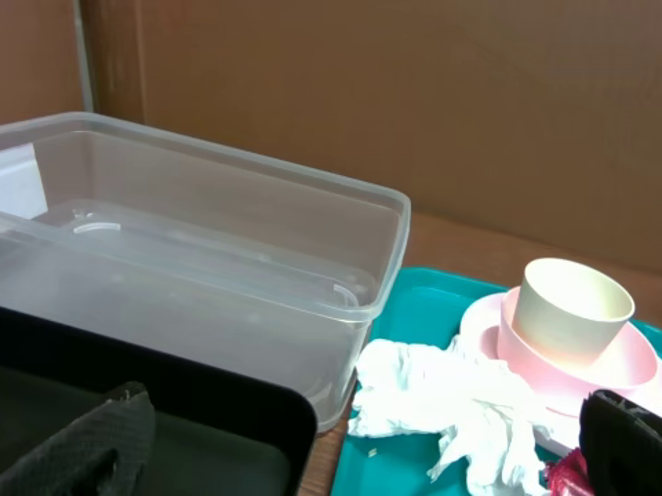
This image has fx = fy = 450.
Does the small pink bowl at <624, 369> have to move left or right to be centred horizontally in the picture?
left
If the teal tray at <385, 463> is your reference, is the small pink bowl at <624, 369> up or down in this image?
up
Does the cup have to shift right or left so it's in the horizontal middle of the photo?
left
Direction check: does moving the teal tray at <385, 463> to the cup mean going left or right in the image?
right
Toward the cup, does the teal tray at <385, 463> need to move up or down in the image?
up
